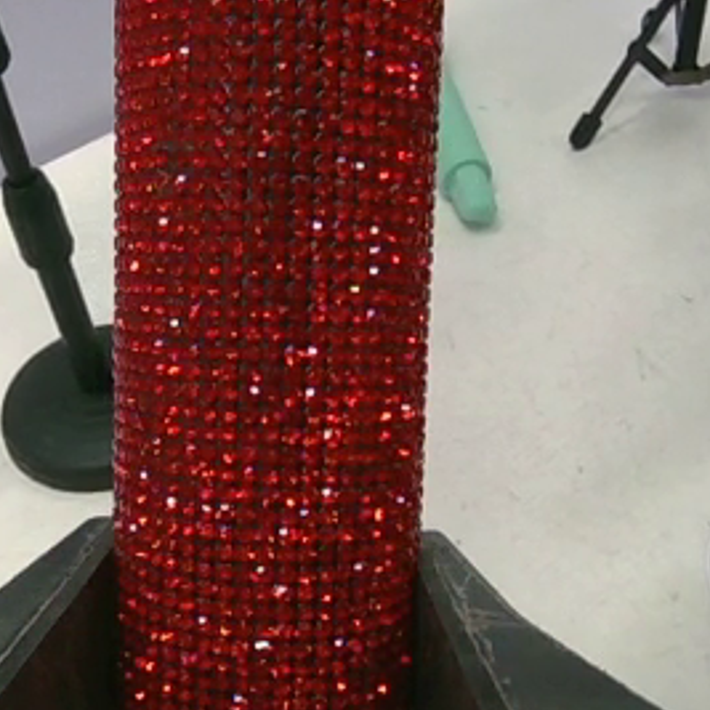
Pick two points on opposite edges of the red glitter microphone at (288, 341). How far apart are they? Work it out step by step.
Physical size ≈ 3.5 cm
Endpoints: (115, 340), (424, 342)
Size in the image = √((424 - 115)² + (342 - 340)²) = 309 px
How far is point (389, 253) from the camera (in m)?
0.11
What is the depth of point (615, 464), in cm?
50.0
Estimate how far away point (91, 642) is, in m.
0.12
